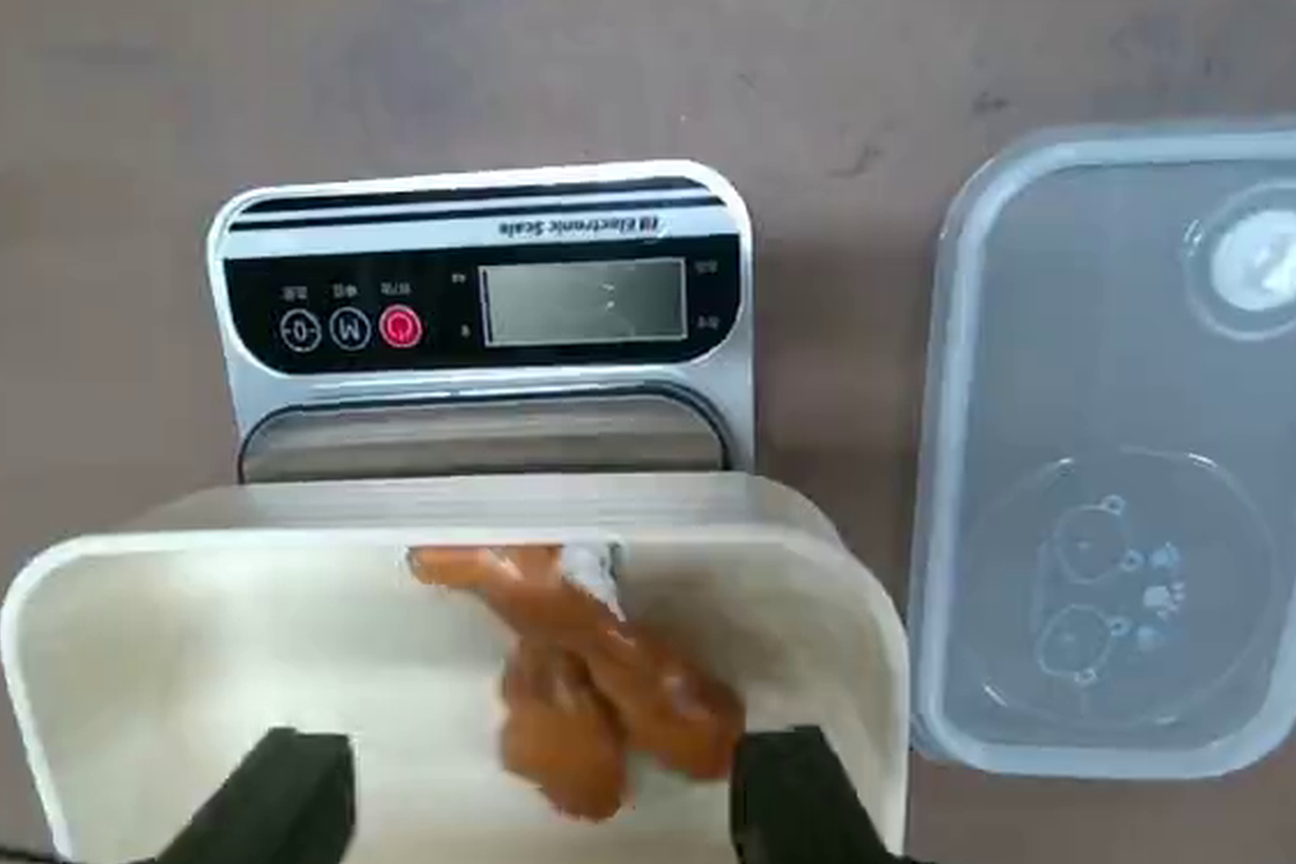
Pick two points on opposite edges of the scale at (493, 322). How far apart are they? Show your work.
Actual size ~ 14.6 cm
Edges: (219, 328), (751, 314)
Size in the image = sqrt((751 - 219)**2 + (328 - 314)**2) = 532 px
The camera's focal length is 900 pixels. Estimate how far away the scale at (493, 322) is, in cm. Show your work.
Distance from the camera = focal length * actual size / size in the image = 900 * 14.6 / 532 = 24.7 cm
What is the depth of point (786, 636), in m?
0.22
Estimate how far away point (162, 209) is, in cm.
25.8
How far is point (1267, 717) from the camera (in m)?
0.27
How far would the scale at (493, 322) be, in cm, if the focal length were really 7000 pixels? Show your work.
Distance from the camera = focal length * actual size / size in the image = 7000 * 14.6 / 532 = 192.1 cm
